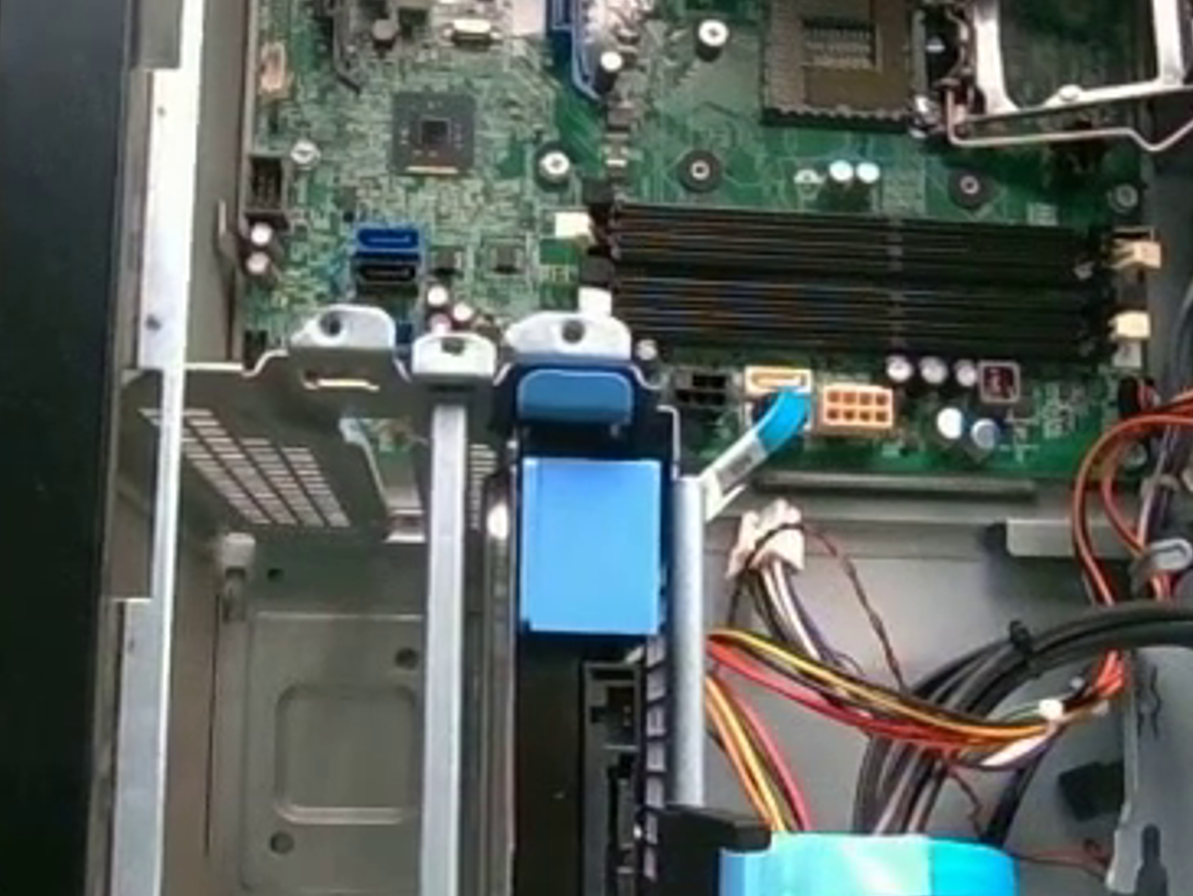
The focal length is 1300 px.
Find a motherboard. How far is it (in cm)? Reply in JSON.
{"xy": [593, 57], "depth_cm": 34.8}
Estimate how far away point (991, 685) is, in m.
0.299
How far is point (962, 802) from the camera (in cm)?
34.9
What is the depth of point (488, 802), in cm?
19.5
